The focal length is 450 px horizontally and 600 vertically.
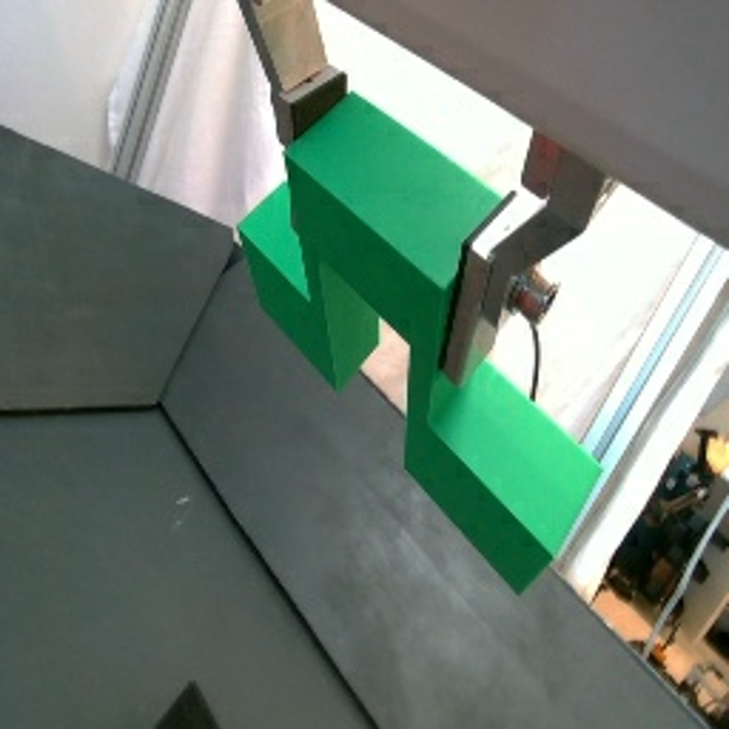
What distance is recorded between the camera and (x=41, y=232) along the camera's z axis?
1.437ft

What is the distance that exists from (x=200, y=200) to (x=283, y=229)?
0.744 meters

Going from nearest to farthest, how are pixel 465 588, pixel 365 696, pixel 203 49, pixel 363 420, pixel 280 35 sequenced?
1. pixel 280 35
2. pixel 365 696
3. pixel 465 588
4. pixel 363 420
5. pixel 203 49

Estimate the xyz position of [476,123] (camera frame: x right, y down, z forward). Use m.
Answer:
(0.176, -0.266, 0.644)

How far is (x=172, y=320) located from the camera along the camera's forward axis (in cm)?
56.4

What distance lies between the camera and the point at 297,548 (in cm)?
45.9

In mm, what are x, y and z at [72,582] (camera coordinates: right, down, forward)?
(-213, 121, 332)

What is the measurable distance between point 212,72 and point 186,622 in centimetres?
78.0

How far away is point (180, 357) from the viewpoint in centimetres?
57.3

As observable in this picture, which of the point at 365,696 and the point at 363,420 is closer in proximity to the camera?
the point at 365,696

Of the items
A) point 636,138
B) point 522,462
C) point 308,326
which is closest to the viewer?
point 636,138

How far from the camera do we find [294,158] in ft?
0.437

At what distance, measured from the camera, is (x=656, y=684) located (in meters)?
0.391

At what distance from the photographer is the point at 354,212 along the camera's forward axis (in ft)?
0.408

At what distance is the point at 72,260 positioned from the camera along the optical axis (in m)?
0.462

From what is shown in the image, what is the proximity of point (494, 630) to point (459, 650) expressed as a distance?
0.036 m

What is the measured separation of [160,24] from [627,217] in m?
0.881

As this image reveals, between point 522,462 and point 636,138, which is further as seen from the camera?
point 522,462

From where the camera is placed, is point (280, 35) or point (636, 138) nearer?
point (636, 138)

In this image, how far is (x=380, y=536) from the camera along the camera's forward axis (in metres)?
0.461

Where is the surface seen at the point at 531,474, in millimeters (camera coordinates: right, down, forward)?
(59, 27, 149)

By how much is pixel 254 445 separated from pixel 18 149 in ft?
1.049

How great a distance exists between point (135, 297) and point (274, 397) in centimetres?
18.5
